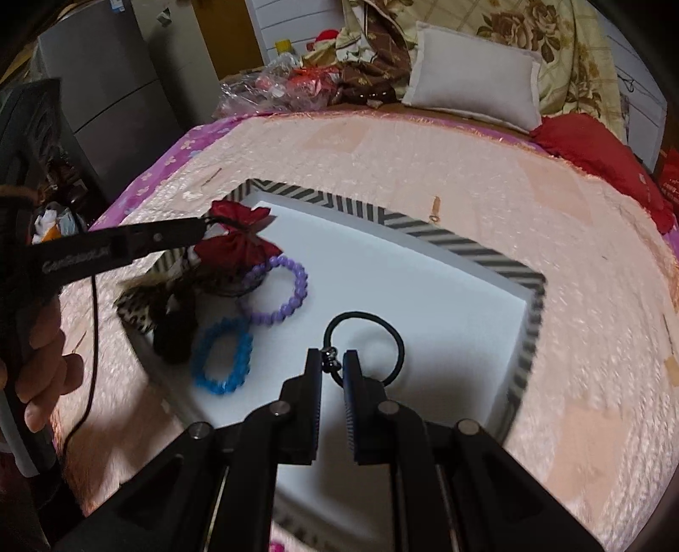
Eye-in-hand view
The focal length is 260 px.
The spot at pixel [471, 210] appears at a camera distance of 24.9 centimetres.
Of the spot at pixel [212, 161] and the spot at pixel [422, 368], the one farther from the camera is the spot at pixel [212, 161].
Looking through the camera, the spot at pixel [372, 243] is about 23.5 centimetres away.
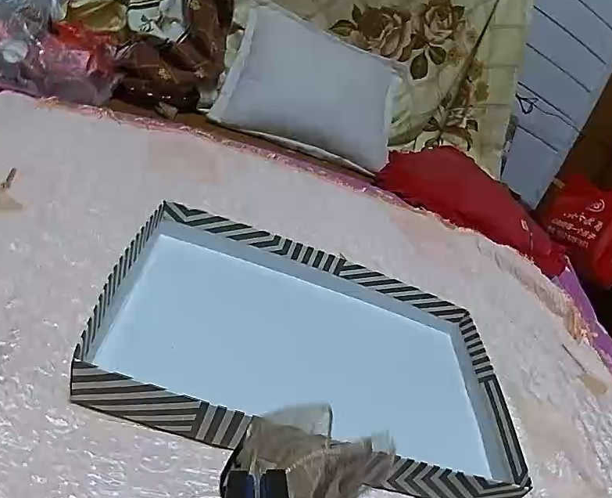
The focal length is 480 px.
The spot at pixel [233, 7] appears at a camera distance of 99.3 centimetres.
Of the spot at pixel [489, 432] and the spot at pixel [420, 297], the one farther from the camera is the spot at pixel [420, 297].
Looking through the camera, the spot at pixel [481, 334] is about 55.1 centimetres away.
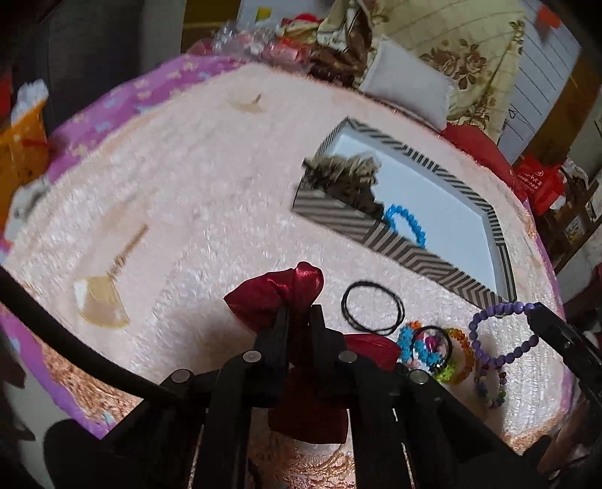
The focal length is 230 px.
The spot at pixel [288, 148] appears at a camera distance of 30.1 centimetres.
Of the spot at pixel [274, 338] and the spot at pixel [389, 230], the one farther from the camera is the spot at pixel [389, 230].
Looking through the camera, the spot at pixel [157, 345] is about 13.6 centimetres away.
